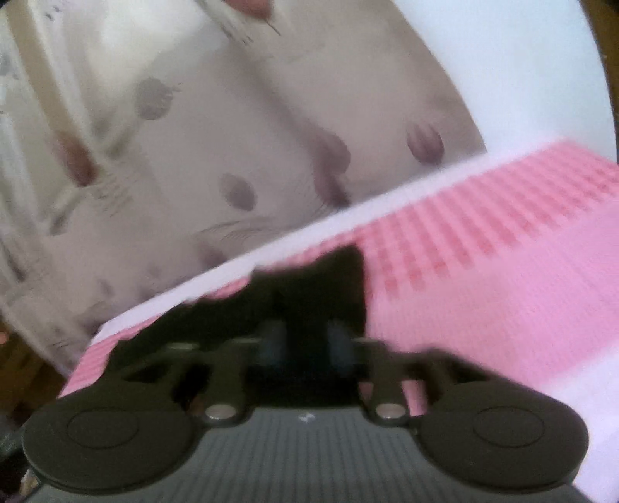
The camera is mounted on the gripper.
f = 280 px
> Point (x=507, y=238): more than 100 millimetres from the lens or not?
yes
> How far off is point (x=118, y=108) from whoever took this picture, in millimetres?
Somewhere near 389 millimetres.
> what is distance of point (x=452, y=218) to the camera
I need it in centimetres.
That's 30.1 centimetres.
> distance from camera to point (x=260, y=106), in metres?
It's roughly 0.391 metres from the lens.
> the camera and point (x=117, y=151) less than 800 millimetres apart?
yes
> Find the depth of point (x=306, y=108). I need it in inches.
The camera is 14.5 inches from point (x=306, y=108).
